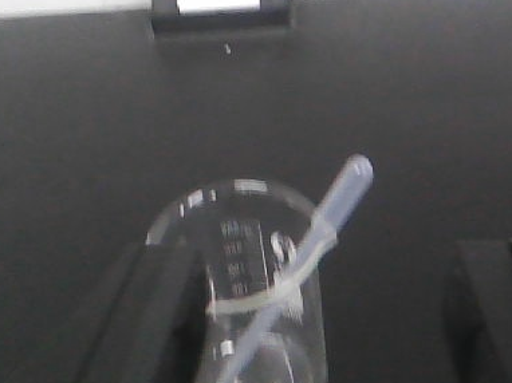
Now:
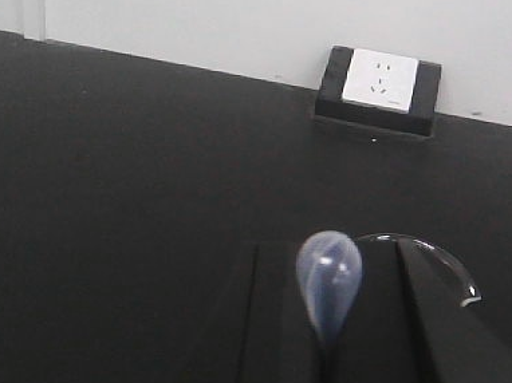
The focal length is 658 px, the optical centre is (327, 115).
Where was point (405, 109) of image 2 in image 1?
[255, 3]
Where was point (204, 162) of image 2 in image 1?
[23, 136]
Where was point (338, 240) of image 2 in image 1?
moved
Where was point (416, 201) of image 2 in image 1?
[283, 109]
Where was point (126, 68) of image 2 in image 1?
out of view
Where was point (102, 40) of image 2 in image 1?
out of view
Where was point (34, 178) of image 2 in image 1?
out of view
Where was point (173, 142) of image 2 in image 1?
out of view
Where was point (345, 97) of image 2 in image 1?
[183, 8]
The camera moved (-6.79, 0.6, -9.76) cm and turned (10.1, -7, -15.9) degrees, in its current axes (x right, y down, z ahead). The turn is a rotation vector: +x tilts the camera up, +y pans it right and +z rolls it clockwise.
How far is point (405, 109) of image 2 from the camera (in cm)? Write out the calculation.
Match in image 1: (255, 3)
Lens distortion: small
With the camera's turn undone = (255, 3) rotated by (-10.1, 7, 15.9) degrees = (352, 115)
Shift in x = 352 − 405 = -53 px
Pixels from centre = 352 − 327 = 25 px
Depth = (focal length × move right − pixels from centre × move ahead) ÷ shift = (658 × (-6.79) − 25 × (-9.76)) ÷ (-53) = (-4467.82 − (-244)) ÷ (-53) = -4223.82 ÷ (-53) = 79.7 cm
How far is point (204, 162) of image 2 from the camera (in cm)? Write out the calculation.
Match in image 1: (23, 136)
Lens distortion: small
With the camera's turn undone = (23, 136) rotated by (-10.1, 7, 15.9) degrees = (102, 178)
Shift in x = 102 − 204 = -102 px
Pixels from centre = 102 − 327 = -225 px
Depth = (focal length × move right − pixels from centre × move ahead) ÷ shift = (658 × (-6.79) − (-225) × (-9.76)) ÷ (-102) = (-4467.82 − 2196) ÷ (-102) = -6663.82 ÷ (-102) = 65.3 cm
